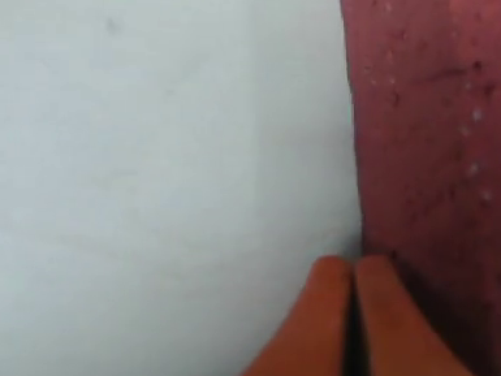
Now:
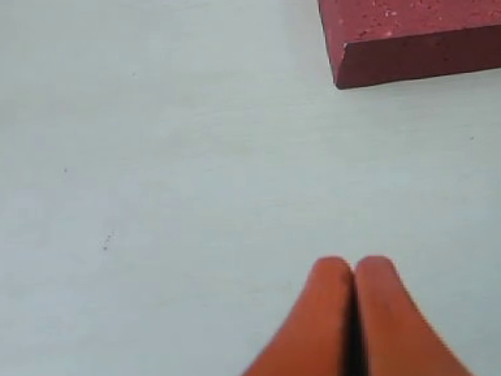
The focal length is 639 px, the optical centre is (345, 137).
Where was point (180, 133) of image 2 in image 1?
out of view
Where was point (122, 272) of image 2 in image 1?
out of view
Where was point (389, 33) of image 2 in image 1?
out of view
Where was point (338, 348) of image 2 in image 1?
on the gripper
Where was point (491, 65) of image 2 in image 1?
out of view
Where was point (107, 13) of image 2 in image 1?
[49, 260]
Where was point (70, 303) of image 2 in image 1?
out of view
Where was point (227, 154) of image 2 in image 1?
out of view
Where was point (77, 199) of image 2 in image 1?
out of view
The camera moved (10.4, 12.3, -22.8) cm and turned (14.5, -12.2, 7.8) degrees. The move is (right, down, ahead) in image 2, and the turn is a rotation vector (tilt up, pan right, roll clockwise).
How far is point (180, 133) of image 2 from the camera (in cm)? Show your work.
Same point in image 1: out of view, so can't triangulate
Depth ≈ 32.3 cm
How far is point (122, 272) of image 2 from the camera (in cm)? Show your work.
Same point in image 1: out of view, so can't triangulate
Depth ≈ 29.5 cm
